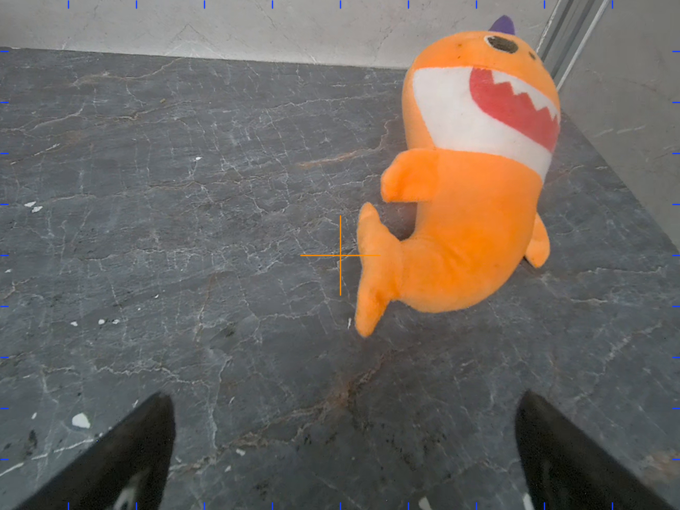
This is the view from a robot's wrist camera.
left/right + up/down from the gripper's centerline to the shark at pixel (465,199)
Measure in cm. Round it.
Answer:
right: 7; up: 0
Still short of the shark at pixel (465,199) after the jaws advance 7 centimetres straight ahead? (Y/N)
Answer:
Y
